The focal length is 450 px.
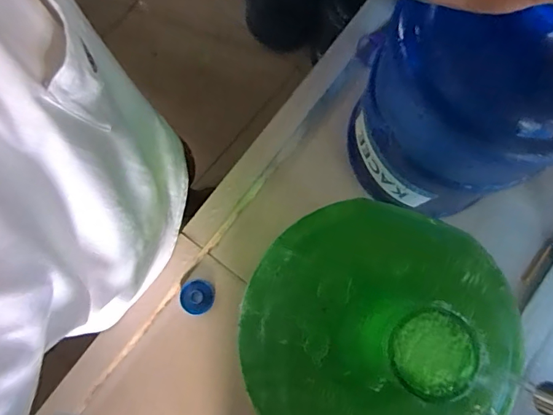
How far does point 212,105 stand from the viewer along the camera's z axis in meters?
1.556

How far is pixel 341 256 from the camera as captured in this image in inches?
15.40

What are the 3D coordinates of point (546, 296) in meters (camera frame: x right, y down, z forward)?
(0.444, 0.146, 0.748)

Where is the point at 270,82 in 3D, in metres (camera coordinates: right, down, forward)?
(-0.022, -0.419, 1.525)

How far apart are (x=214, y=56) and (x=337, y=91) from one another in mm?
881

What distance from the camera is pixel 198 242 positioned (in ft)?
2.519

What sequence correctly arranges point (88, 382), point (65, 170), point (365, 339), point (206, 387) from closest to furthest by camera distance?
point (65, 170), point (365, 339), point (88, 382), point (206, 387)

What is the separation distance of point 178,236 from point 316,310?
17.46 inches

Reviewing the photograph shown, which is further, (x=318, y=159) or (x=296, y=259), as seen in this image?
(x=318, y=159)

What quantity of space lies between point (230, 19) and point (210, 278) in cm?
115.0

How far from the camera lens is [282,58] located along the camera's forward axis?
1536mm

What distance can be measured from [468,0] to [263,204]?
0.514m

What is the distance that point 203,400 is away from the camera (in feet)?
2.593

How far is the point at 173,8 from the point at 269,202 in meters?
1.131

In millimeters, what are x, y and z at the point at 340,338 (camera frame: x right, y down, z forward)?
(50, 103, 358)

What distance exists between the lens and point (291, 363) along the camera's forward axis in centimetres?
37.0

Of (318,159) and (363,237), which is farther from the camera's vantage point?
(318,159)

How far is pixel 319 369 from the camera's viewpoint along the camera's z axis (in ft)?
1.189

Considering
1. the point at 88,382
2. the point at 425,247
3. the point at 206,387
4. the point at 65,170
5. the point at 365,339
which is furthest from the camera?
the point at 206,387

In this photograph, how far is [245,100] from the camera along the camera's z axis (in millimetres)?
1535

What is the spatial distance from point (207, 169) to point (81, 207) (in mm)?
1111

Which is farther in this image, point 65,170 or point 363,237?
point 363,237

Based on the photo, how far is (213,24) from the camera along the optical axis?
5.322ft
